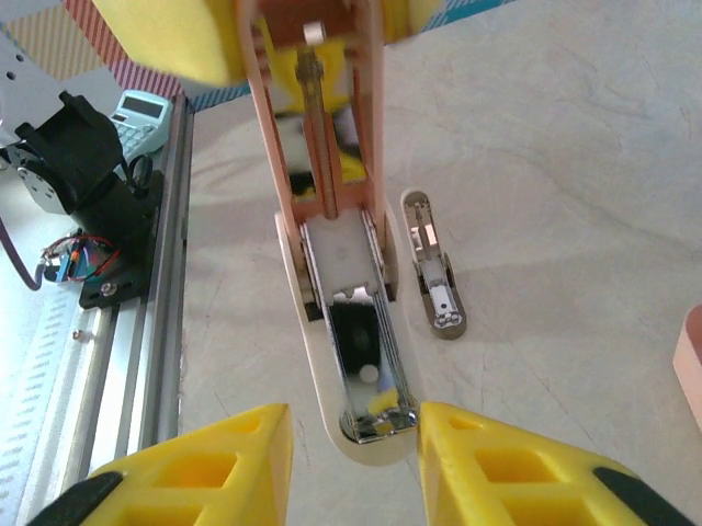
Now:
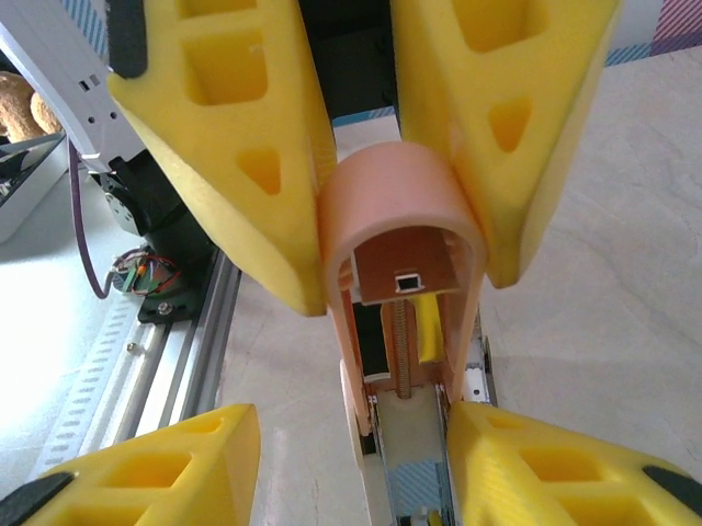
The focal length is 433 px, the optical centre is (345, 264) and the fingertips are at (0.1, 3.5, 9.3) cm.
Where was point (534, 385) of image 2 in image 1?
[496, 291]
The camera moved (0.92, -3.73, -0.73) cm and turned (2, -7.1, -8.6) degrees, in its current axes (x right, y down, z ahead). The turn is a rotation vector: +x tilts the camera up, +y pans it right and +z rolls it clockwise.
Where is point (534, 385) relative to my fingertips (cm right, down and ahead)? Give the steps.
In image 1: (496, 291)
Lens distortion: small
Without the rotation = (496, 291) rotated by (-2, 7.1, 8.6) degrees = (552, 336)
Shift in y = 336 − 385 = -49 px
Pixels from centre = 336 − 264 = 72 px
Depth = (focal length × move down − pixels from centre × move ahead) ÷ shift = (433 × (-3.73) − 72 × (-0.73)) ÷ (-49) = (-1615.09 − (-52.56)) ÷ (-49) = -1562.53 ÷ (-49) = 31.9 cm
Right of the camera = (x − centre x) × depth ÷ focal length = (534 − 345) × 31.9 ÷ 433 = 13.9 cm
Down from the camera = (y − centre y) × depth ÷ focal length = (385 − 264) × 31.9 ÷ 433 = 8.9 cm
From the fingertips = (right, down, depth) − fingertips = (13.9, 8.9, 31.9) − (0.1, 3.5, 9.3) = (13.8, 5.4, 22.6) cm
Would the fingertips close on that exact spot? no
